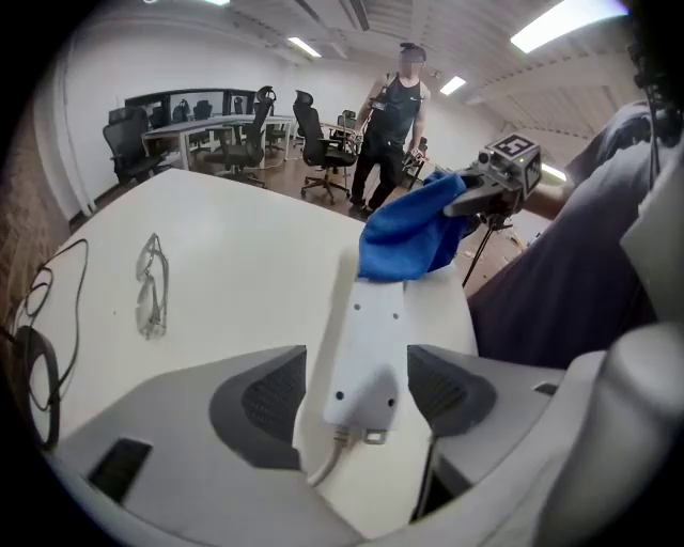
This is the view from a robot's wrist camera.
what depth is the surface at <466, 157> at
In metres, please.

Measured from the camera, the surface at <466, 157> is 3.332 metres away.

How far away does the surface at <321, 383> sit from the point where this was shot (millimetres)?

The range from the camera to the surface at <321, 383> is 119 millimetres.

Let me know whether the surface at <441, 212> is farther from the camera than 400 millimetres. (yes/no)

No.

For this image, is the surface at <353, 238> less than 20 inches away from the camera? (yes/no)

Yes.

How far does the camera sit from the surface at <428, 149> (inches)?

In this image, the depth of the surface at <428, 149> is roughly 136.5 inches.

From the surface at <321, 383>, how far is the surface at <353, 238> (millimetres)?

A string stretched from the surface at <321, 383> to the surface at <353, 238> would measure 206 millimetres.

